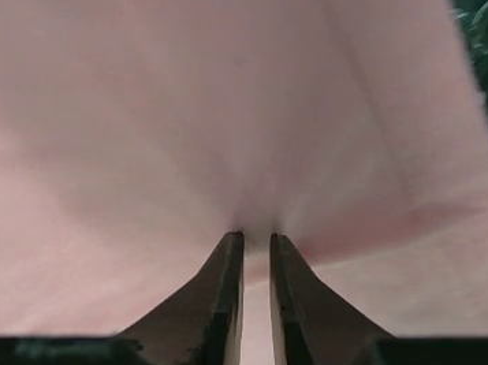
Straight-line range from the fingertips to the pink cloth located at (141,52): 60 mm.
